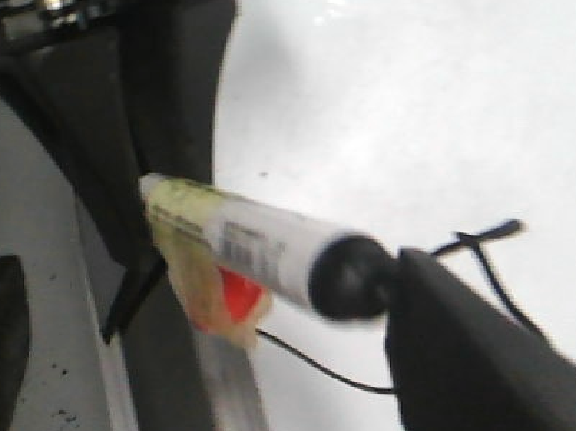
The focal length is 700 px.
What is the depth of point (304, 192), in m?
0.291
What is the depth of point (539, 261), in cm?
23.9
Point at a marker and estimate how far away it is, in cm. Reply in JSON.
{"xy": [324, 265], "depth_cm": 10.8}
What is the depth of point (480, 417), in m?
0.080
